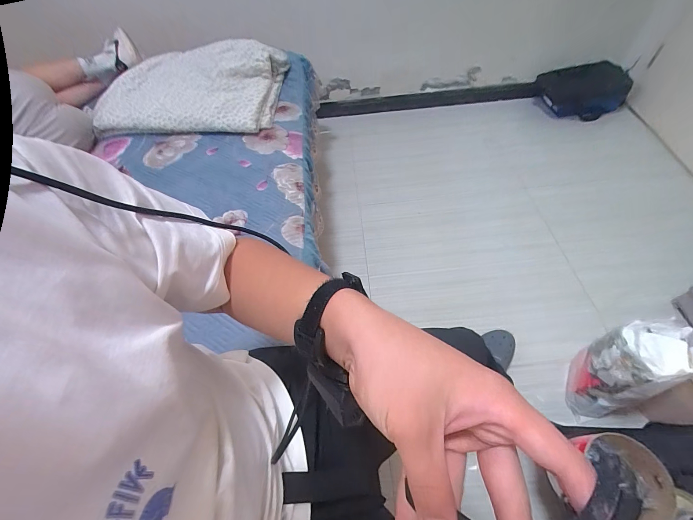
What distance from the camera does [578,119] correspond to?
4.784ft

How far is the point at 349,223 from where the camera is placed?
1.315 metres

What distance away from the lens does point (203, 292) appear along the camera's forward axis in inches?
11.35

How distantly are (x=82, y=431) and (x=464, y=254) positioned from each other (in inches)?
48.51

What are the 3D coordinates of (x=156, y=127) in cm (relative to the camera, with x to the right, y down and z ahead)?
(-58.4, -40.7, 93.9)

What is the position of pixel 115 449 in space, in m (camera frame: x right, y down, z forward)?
(-0.131, 0.108, 0.173)

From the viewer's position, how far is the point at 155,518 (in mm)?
189

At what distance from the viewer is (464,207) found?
1.329m

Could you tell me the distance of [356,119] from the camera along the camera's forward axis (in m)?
1.574

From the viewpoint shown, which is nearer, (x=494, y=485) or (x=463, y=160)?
(x=494, y=485)

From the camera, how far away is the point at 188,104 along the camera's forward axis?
3.014 feet

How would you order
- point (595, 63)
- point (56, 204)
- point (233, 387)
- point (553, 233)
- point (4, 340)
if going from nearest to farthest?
point (4, 340), point (56, 204), point (233, 387), point (553, 233), point (595, 63)

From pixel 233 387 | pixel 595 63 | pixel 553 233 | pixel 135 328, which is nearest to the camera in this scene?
pixel 135 328

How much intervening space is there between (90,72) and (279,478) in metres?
1.478

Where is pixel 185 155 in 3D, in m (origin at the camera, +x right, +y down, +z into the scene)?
(-0.468, -0.305, 0.886)

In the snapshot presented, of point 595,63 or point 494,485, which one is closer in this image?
point 494,485

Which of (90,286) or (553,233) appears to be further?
(553,233)

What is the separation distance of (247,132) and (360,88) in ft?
2.871

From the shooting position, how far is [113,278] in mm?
205

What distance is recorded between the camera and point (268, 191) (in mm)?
809

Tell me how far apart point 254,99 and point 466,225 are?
0.930 meters

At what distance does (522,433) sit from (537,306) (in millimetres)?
1083

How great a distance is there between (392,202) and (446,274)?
424mm
